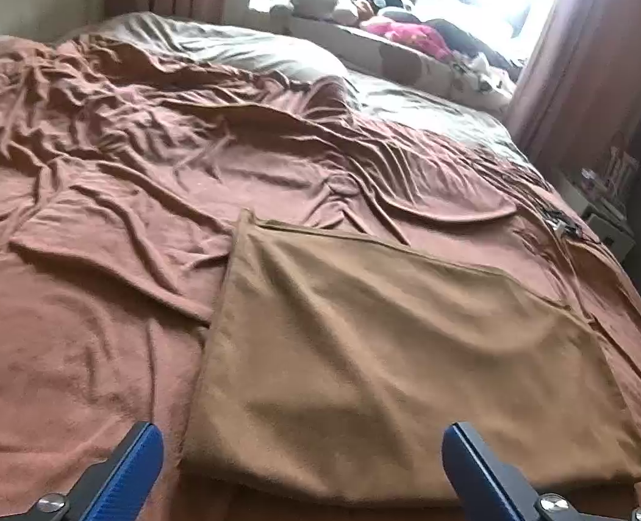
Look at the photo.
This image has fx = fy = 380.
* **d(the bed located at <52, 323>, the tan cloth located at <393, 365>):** 31 cm.
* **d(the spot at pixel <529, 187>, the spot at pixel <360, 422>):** 82 cm.
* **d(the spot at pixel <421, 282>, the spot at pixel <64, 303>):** 38 cm.
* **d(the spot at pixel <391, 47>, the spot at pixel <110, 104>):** 121 cm.
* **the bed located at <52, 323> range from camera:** 26 cm.
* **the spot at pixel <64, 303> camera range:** 28 cm.
